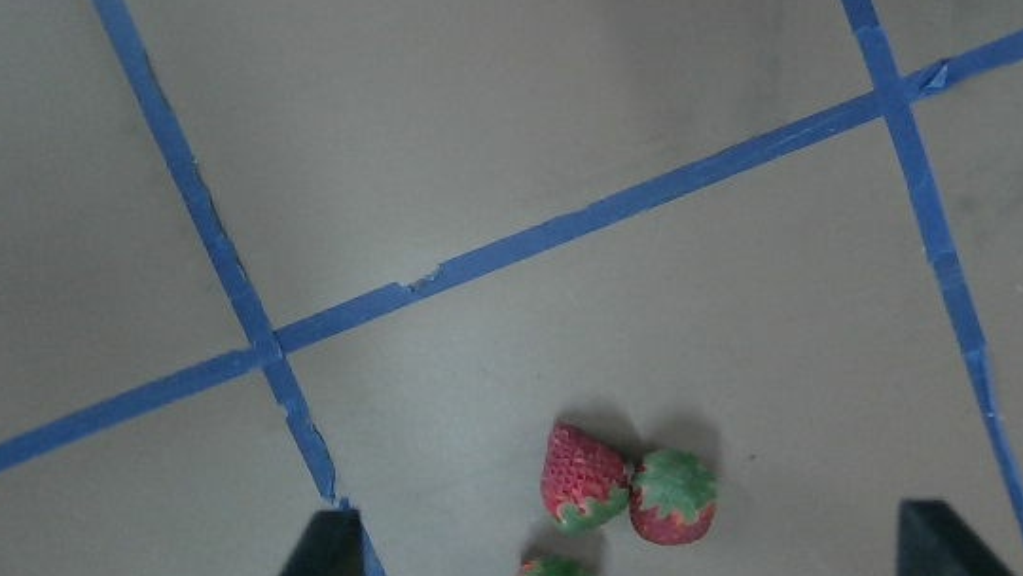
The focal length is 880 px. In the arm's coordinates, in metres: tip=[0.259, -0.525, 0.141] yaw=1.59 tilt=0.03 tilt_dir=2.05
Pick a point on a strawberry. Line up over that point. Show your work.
Strawberry: at (586, 489)
Spot straight below the gripper: (584, 323)
Offset right in the image ~ -0.002 m
Offset up in the image ~ -0.052 m
Image right, in the arm's axes = (cos(yaw), sin(yaw)) = (cos(1.59), sin(1.59)) = (-0.019, 1.000)
Image up, in the arm's axes = (-sin(yaw), cos(yaw)) = (-1.000, -0.019)
Move = offset right * image right + offset up * image up = -0.002 * (-0.019, 1.000) + (-0.052) * (-1.000, -0.019) = (0.052, -0.001) m
Goal = tip + move = (0.259, -0.525) + (0.052, -0.001) = (0.311, -0.526) m
Distance to move = sqrt(0.052**2 + (-0.001)**2) = 0.052 m
Already lined up (within 0.02 m)? 0.052 >= 0.02, so no
